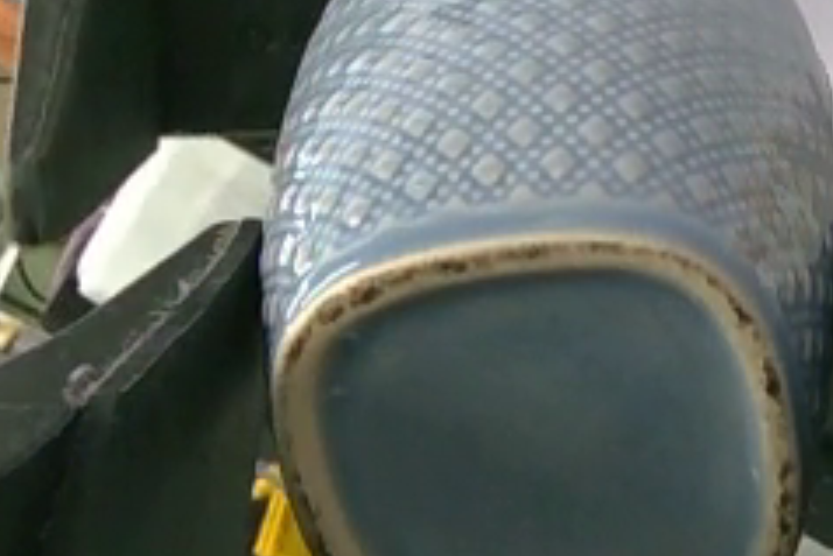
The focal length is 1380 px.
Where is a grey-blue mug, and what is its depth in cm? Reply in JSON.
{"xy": [558, 229], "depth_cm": 10.6}
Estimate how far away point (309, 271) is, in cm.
11.1
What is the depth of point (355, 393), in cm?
11.0
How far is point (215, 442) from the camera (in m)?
0.12
